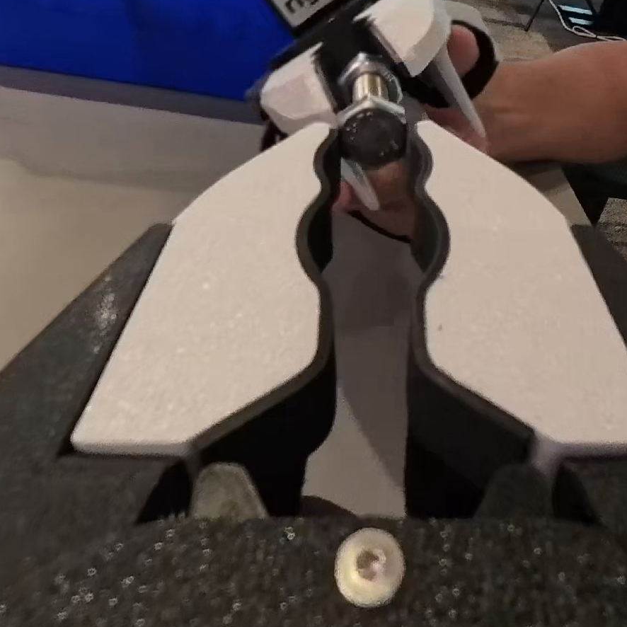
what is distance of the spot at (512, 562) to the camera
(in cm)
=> Roughly 5.5 cm from the viewpoint.
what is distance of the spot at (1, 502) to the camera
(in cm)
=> Roughly 6.8 cm from the viewpoint.
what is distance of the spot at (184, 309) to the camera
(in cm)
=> Roughly 8.3 cm from the viewpoint.
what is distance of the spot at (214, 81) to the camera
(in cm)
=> Roughly 39.6 cm from the viewpoint.
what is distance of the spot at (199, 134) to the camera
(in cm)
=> Roughly 37.6 cm from the viewpoint.
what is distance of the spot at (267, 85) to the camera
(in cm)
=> Roughly 18.8 cm from the viewpoint.
